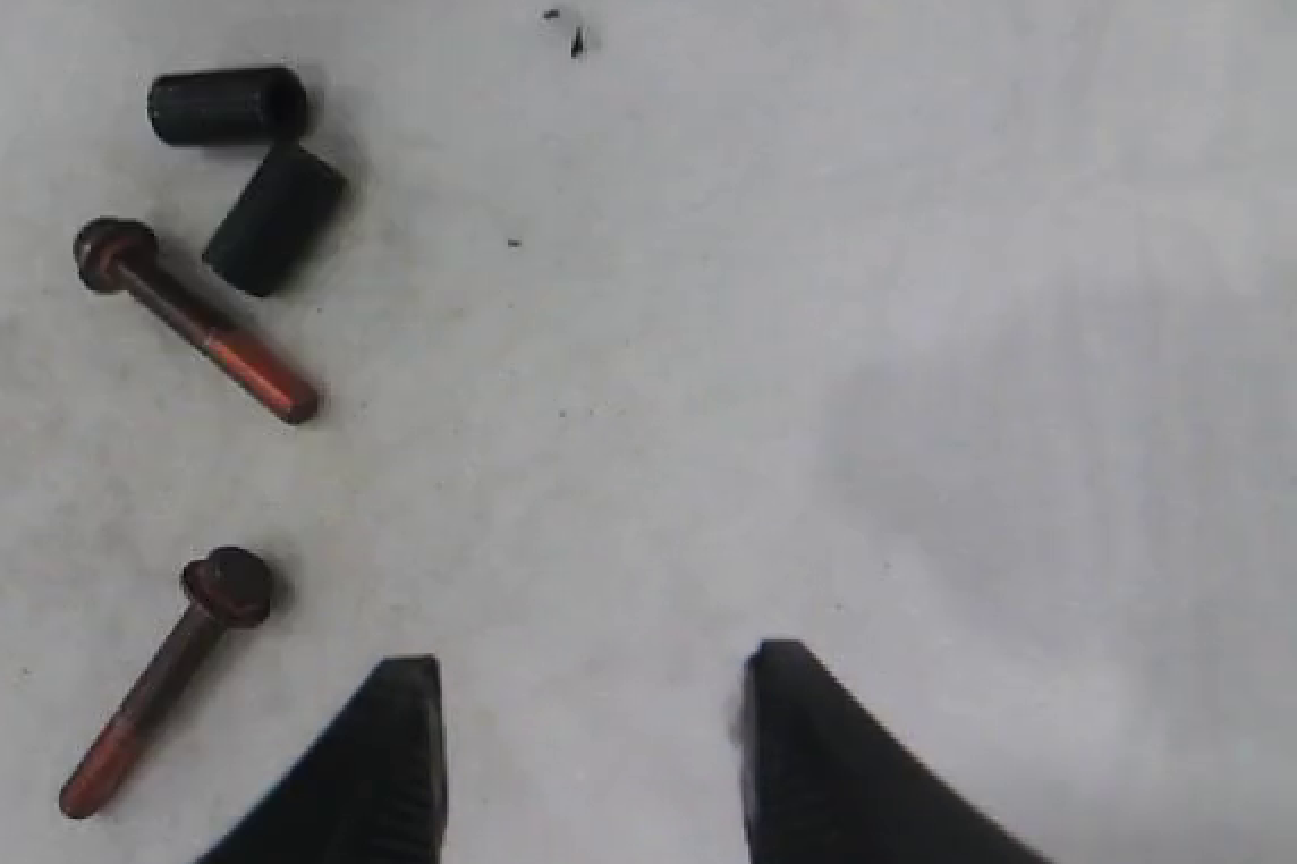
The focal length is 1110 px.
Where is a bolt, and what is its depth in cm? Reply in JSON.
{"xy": [232, 583], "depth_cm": 23.5}
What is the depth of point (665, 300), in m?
0.22
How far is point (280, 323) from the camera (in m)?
0.26
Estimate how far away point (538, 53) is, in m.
0.24
